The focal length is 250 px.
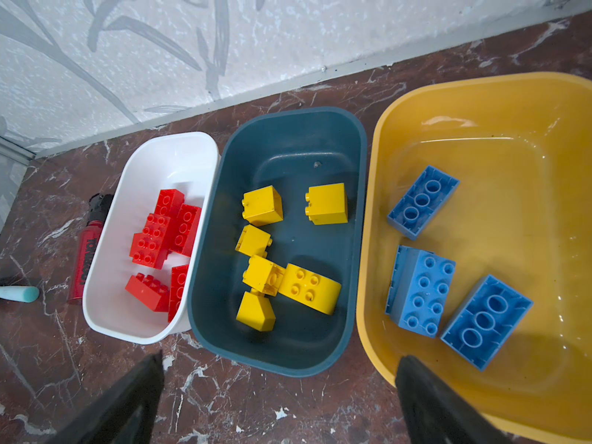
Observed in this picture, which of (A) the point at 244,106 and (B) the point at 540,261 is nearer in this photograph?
(B) the point at 540,261

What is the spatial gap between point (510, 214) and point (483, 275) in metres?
0.060

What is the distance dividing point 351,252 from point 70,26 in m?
0.495

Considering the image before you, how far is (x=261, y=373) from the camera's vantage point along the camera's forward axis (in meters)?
0.268

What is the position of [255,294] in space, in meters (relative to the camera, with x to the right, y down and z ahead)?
(-0.045, 0.073, 0.266)

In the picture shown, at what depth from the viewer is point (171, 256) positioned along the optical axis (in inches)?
13.67

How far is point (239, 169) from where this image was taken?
1.035 ft

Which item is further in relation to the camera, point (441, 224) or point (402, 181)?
point (402, 181)

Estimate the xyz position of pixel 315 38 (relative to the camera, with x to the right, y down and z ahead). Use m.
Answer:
(0.027, -0.246, 0.362)

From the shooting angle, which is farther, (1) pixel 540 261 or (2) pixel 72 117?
(2) pixel 72 117

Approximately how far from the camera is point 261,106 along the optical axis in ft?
1.285

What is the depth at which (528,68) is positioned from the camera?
0.951ft

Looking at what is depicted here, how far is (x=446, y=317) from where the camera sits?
23.8cm

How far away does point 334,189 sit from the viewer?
0.273 metres

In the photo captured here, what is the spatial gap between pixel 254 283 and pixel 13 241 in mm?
614

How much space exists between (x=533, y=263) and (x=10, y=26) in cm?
70.5

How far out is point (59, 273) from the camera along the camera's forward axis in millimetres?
415

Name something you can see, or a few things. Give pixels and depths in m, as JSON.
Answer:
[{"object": "yellow plastic tub", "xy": [564, 127], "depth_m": 0.228}]
